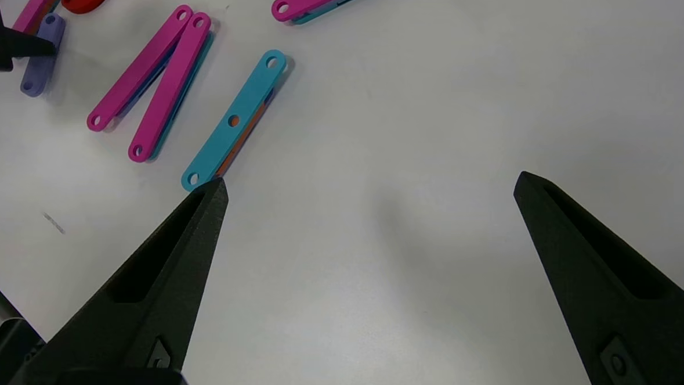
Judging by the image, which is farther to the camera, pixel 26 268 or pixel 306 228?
pixel 26 268

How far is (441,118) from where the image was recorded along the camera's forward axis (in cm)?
23.9

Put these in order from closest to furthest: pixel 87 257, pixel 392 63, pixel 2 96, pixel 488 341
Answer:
1. pixel 488 341
2. pixel 392 63
3. pixel 87 257
4. pixel 2 96

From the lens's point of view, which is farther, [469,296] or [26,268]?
[26,268]

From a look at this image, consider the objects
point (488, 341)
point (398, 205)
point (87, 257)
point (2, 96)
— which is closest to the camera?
point (488, 341)

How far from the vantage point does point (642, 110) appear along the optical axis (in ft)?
0.683

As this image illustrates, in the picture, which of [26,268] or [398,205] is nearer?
[398,205]

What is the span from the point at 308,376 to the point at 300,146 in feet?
0.486

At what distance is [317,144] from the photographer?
0.259 m

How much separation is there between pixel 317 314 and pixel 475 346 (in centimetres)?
9.3

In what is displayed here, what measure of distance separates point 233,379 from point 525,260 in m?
0.191

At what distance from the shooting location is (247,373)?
23.5 centimetres

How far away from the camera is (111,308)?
0.238ft

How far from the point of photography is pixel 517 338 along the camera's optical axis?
198mm

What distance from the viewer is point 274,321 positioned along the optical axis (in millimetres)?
238

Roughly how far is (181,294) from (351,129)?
0.609 feet

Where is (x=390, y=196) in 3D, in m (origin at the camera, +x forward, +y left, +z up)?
(0.236, -0.030, -0.003)

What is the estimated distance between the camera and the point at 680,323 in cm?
6.8

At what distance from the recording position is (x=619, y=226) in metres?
0.198

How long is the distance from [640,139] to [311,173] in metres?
0.191

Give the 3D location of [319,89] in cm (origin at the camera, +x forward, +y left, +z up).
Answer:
(26.9, 1.6, 7.3)

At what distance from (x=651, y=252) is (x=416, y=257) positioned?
119mm

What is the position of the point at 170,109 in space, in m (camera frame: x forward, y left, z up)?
(0.294, 0.133, 0.064)
